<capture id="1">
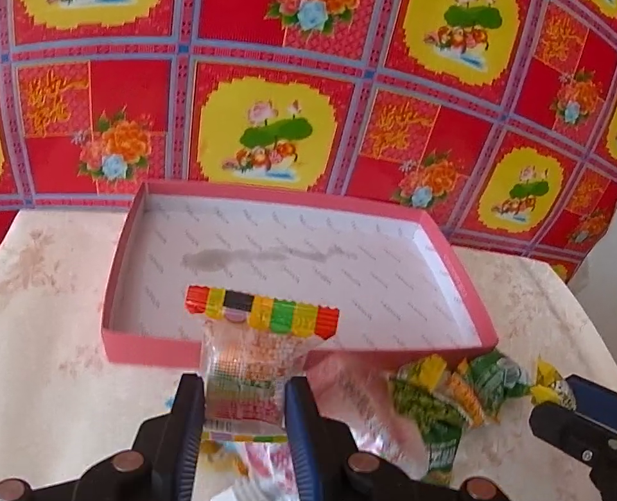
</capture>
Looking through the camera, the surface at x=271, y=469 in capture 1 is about 156 millimeters away.
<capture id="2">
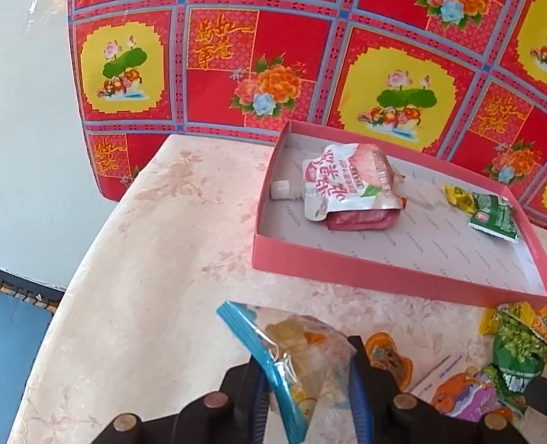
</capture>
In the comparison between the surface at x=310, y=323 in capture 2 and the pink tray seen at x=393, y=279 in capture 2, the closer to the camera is the surface at x=310, y=323 in capture 2.
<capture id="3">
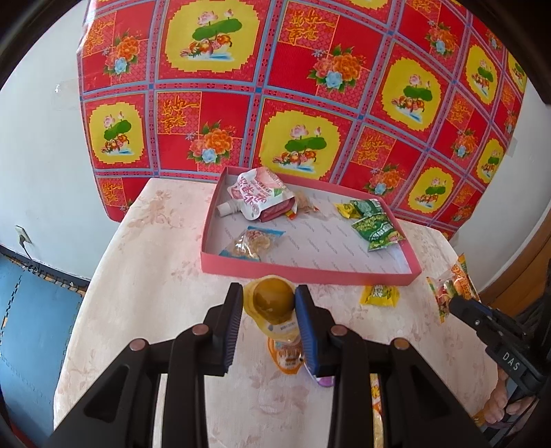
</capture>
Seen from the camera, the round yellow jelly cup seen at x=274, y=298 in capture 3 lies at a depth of 117 millimeters.
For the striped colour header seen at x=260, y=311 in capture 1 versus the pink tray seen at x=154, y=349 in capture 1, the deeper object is the pink tray.
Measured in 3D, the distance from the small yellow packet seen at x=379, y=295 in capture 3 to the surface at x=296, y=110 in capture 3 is 252 millimeters.
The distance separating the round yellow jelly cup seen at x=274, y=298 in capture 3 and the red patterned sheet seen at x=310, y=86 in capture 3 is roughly 254 millimeters.
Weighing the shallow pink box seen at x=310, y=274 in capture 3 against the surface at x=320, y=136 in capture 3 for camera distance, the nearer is the shallow pink box seen at x=310, y=274 in capture 3.
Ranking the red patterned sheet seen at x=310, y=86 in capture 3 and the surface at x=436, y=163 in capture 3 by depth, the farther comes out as the surface at x=436, y=163 in capture 3.
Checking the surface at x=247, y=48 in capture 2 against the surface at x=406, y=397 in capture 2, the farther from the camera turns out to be the surface at x=247, y=48 in capture 2.
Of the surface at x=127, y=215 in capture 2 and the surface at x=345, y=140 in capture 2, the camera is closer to the surface at x=127, y=215 in capture 2.
